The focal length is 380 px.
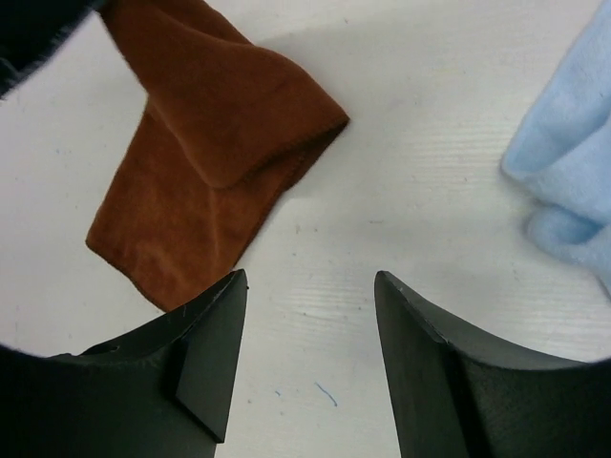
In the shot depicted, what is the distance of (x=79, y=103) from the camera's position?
376 mm

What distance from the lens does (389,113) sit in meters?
0.26

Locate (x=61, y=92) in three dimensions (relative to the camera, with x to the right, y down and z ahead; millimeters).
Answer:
(-261, -149, 385)

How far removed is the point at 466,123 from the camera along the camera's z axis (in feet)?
0.81

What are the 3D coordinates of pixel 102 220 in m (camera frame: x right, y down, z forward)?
(-0.203, -0.014, 0.359)

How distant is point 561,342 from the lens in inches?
9.33

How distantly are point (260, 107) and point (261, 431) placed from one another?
10.66 inches

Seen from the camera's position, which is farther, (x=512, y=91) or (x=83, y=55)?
(x=83, y=55)

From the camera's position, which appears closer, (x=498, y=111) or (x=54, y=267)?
(x=498, y=111)

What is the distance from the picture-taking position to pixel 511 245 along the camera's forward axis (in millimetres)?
243

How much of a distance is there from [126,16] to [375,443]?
32.1 cm

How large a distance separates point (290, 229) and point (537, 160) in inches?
6.94

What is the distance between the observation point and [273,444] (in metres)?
0.33

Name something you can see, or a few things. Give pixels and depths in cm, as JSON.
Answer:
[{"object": "brown towel", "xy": [209, 162], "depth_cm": 25.5}]

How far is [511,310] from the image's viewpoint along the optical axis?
0.25 metres

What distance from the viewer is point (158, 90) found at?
0.21 m

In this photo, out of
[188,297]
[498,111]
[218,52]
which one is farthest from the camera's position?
[188,297]

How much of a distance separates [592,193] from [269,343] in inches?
9.77
